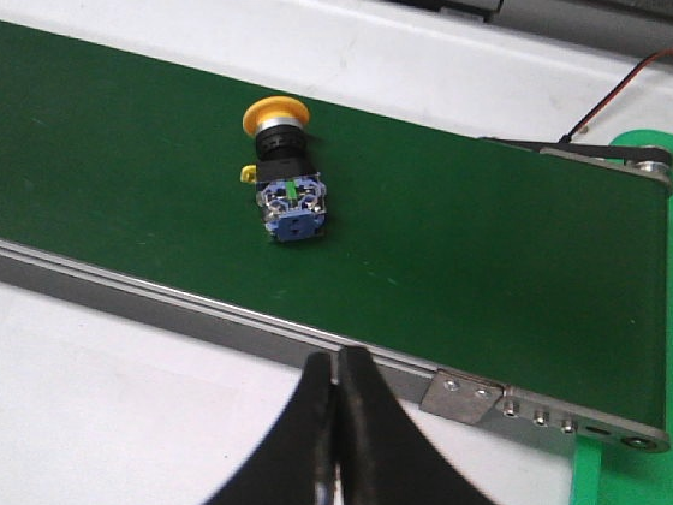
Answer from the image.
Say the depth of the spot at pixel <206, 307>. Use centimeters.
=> About 31 cm.
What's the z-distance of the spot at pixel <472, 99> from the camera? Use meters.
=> About 0.46 m.
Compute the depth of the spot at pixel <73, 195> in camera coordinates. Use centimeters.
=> About 33 cm.
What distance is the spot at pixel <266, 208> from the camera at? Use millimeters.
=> About 306 mm.
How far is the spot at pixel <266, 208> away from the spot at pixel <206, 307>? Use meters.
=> About 0.06 m.
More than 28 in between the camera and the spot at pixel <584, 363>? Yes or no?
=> No.
